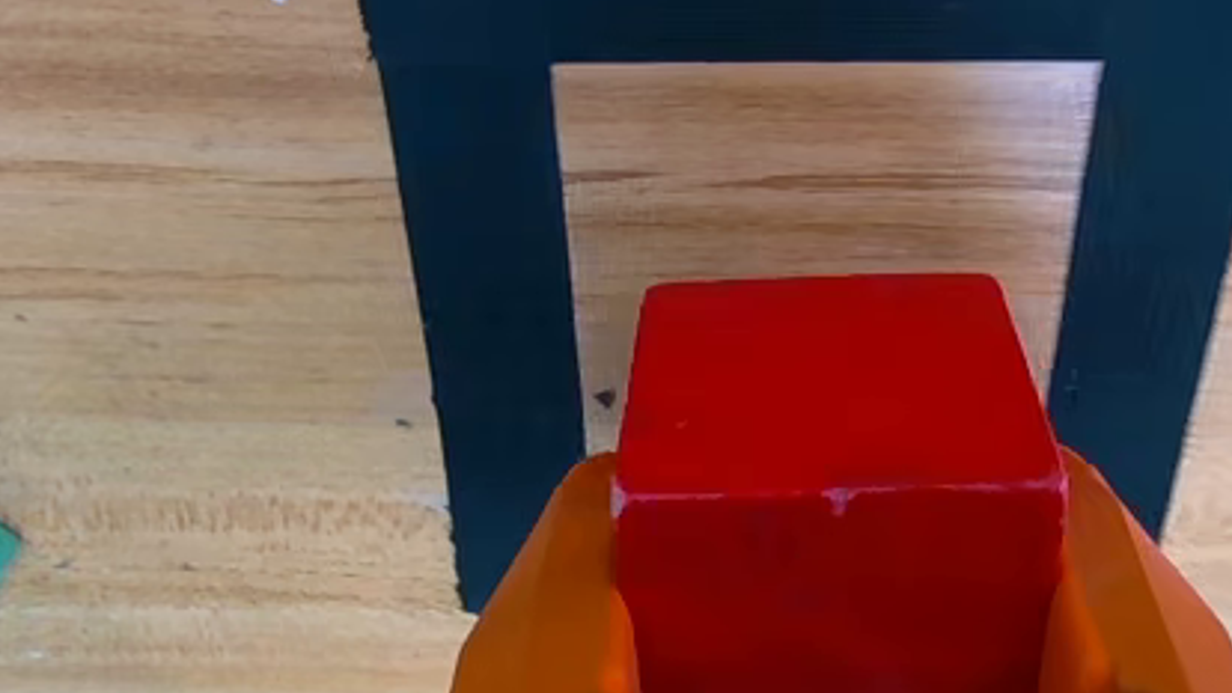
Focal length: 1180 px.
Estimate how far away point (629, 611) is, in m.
0.112
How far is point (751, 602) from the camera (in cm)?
11.1
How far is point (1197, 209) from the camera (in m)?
0.141
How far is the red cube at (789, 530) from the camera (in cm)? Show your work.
Real size ≈ 4.0 cm
Endpoints: (616, 535), (1062, 523)
Apparent size = √((1062 - 616)² + (535 - 523)²) = 446 px
Depth = focal length × real size / apparent size = 1180 × 4.0 / 446 = 10.6 cm
